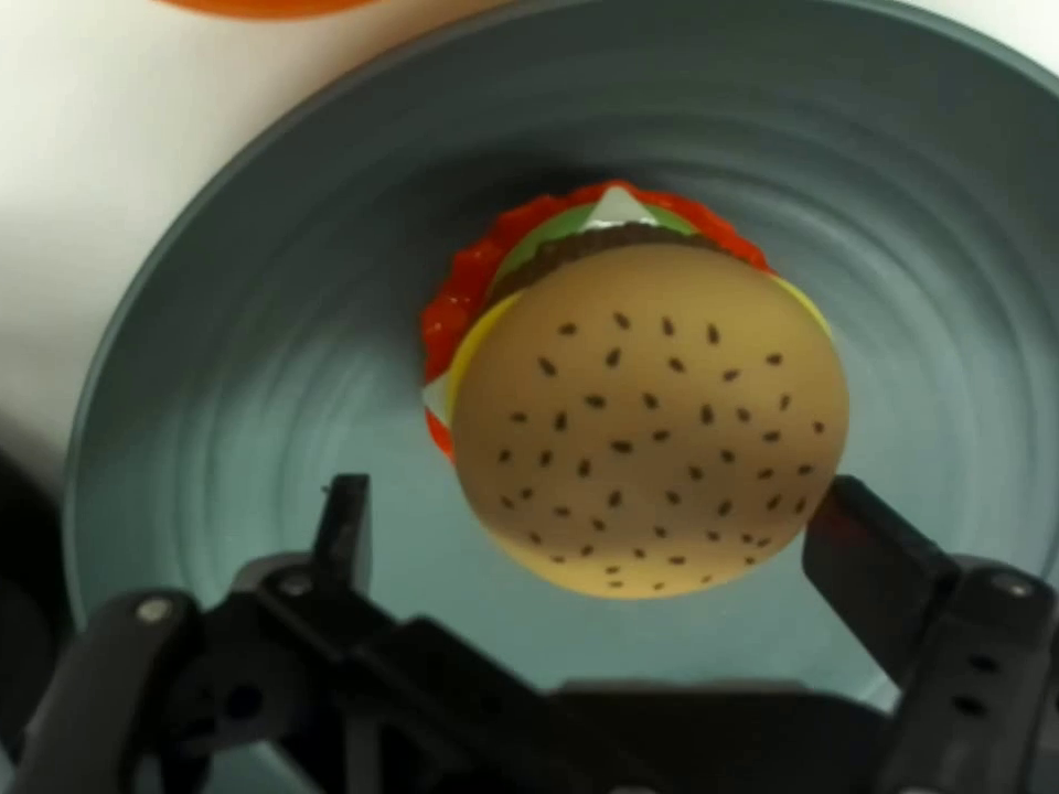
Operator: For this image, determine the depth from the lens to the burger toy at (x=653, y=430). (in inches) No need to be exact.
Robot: Depth: 5 in.
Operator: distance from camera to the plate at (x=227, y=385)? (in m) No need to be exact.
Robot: 0.18 m from the camera.
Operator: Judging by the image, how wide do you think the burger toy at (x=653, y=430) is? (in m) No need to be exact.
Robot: About 0.06 m.
